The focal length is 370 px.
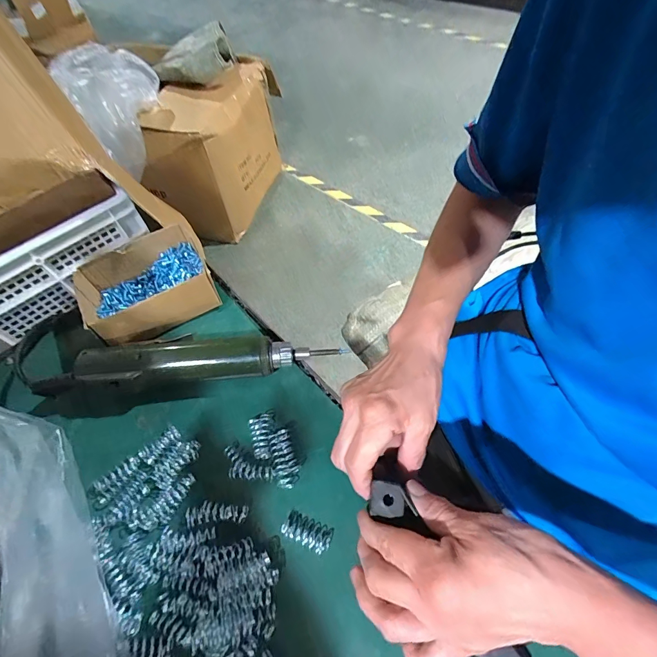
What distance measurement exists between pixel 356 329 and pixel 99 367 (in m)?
0.354

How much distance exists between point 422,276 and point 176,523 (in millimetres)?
297

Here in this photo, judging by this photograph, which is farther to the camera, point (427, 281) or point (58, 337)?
point (58, 337)

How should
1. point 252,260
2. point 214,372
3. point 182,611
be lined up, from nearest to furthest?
point 182,611 < point 214,372 < point 252,260

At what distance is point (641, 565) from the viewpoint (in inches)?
10.72

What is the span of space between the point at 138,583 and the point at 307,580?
0.128 metres

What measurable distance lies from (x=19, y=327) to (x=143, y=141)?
556mm

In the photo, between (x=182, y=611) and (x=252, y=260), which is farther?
(x=252, y=260)

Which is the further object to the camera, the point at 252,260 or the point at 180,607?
the point at 252,260

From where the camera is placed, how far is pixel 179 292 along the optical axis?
0.373 meters

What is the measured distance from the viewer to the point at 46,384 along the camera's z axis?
1.087 ft

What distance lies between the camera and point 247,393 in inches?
14.58

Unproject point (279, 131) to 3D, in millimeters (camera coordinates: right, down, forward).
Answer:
(-181, -722, 1368)

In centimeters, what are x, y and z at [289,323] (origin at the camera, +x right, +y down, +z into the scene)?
(-12.6, -1.6, 120.5)

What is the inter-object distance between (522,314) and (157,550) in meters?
0.371

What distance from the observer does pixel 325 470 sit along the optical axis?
0.329 metres

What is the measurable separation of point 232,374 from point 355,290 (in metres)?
0.957

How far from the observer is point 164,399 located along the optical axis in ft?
1.189

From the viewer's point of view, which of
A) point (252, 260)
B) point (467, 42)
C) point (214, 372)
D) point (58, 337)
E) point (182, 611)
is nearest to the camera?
point (182, 611)

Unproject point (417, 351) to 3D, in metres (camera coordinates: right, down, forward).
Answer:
(0.072, 0.019, 0.303)

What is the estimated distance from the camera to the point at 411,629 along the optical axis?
22.5cm

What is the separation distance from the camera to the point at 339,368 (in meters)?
1.093

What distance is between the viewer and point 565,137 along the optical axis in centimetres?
22.5
